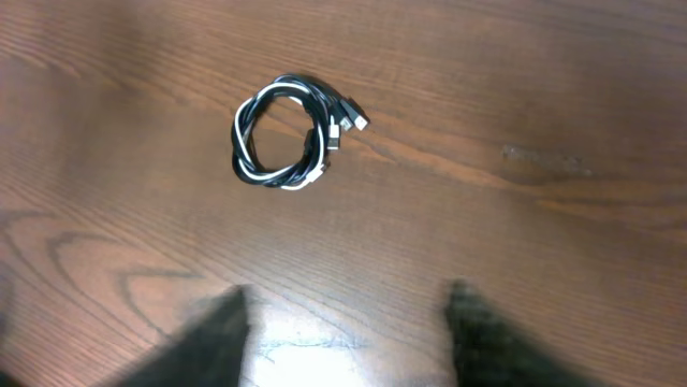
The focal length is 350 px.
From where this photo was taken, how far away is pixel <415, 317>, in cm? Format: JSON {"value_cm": 33.3}
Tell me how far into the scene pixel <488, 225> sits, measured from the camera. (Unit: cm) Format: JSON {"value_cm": 33.7}
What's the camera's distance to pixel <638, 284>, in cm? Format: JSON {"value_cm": 30.3}
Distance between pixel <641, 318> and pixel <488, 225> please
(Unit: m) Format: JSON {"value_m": 0.144}
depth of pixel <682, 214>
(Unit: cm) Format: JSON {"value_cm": 30.7}
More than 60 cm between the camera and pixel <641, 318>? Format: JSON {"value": false}
